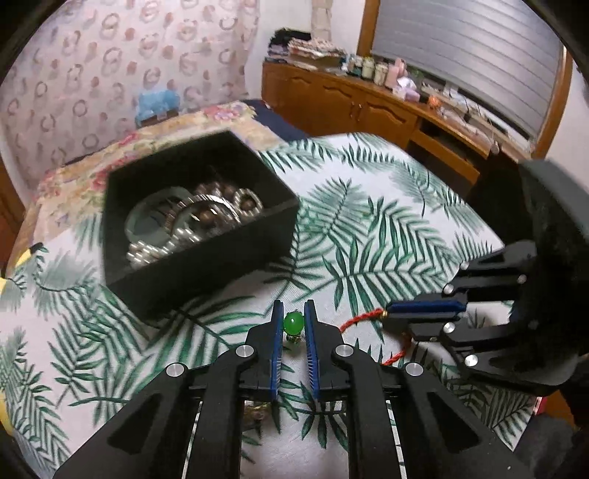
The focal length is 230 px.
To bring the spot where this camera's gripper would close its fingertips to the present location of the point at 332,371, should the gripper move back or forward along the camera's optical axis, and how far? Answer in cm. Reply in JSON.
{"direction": "back", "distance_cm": 5.9}

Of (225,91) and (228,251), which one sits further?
(225,91)

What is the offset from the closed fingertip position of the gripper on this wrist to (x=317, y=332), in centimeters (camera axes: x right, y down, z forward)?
(1.0, 0.0, -3.8)

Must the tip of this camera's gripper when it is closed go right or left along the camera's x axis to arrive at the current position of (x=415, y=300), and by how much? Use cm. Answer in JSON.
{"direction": "right", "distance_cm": 8.7}

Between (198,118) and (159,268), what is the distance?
123.7cm

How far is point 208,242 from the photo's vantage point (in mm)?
116

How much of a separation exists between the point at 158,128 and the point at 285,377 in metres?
1.30

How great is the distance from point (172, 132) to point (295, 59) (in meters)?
1.15

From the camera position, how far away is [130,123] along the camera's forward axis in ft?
4.07

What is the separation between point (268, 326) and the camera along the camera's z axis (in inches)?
3.91

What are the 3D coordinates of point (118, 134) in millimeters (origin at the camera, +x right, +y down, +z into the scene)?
(-1414, -932, 1224)

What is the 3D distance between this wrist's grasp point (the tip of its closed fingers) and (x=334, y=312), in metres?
0.04

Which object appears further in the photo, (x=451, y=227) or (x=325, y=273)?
(x=451, y=227)

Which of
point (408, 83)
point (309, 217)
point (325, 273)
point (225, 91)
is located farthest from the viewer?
point (225, 91)

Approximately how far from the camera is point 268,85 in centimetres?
165.9

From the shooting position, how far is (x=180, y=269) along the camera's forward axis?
118 millimetres

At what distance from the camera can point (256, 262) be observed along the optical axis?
0.16m

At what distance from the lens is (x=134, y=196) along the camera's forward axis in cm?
17.6

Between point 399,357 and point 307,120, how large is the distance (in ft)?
5.70

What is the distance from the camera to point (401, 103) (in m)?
0.90

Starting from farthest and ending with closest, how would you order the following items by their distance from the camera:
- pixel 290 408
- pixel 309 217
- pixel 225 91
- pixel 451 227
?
pixel 225 91
pixel 451 227
pixel 309 217
pixel 290 408

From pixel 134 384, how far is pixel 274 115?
1.29 metres

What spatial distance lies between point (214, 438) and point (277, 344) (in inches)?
1.91

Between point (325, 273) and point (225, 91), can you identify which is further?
point (225, 91)

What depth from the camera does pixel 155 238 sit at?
15.5 centimetres

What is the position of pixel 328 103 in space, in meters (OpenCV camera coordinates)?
(0.227, -0.992, 1.283)

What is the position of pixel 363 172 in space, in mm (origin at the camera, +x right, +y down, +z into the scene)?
(90, -103, 275)
